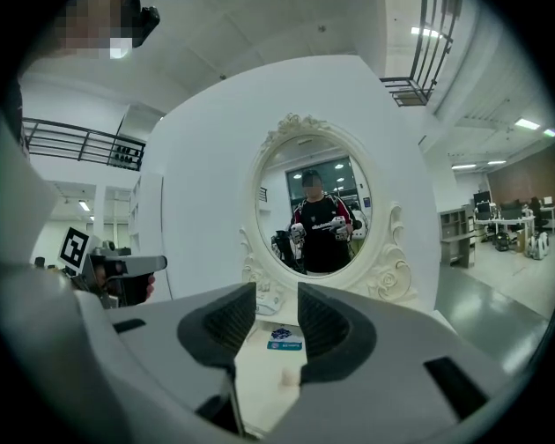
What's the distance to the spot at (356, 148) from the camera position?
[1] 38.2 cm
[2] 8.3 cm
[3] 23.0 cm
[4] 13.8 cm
1
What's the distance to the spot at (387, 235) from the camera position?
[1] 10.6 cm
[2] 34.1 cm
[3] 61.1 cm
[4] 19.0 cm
2
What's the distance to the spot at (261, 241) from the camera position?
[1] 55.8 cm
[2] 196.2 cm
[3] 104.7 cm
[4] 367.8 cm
1
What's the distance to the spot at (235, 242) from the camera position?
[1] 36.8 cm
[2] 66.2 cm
2
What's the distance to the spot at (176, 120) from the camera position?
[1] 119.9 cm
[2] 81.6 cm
1
